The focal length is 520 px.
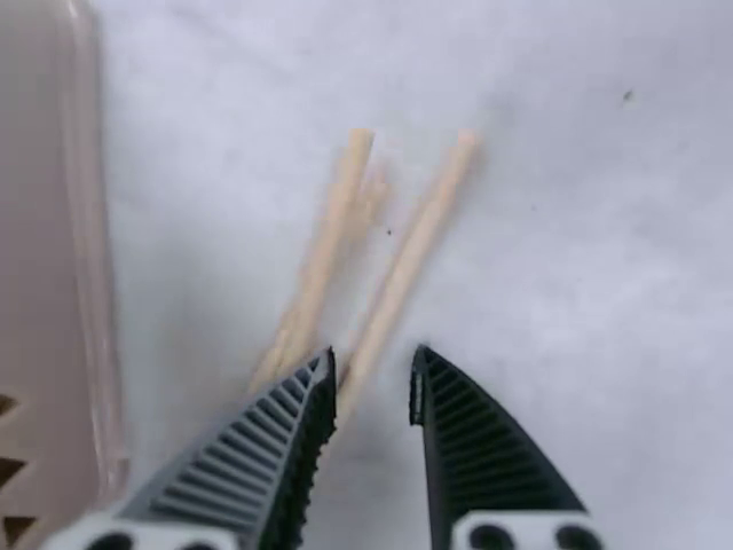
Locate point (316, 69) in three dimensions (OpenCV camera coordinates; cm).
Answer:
(-1.1, -4.5, 11.3)

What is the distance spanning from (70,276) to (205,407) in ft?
0.162

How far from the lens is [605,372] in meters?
0.124

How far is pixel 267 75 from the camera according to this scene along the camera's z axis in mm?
115

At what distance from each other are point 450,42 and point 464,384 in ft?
0.235

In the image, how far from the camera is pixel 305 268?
0.127 m

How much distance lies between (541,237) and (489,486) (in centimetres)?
5.6

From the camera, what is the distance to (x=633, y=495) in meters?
0.132

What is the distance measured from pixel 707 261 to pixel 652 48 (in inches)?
1.83

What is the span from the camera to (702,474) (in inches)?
5.02

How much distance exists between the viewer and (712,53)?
101mm

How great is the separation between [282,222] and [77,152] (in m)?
0.049

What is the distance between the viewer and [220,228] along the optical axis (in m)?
0.128

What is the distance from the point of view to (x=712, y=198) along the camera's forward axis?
10.9 centimetres

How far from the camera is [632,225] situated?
0.113m

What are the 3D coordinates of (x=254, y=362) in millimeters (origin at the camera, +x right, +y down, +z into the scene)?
(-30, 23, 138)

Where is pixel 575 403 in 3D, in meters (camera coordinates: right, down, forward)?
(0.051, 0.031, 0.127)

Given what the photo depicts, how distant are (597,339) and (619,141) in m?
0.045
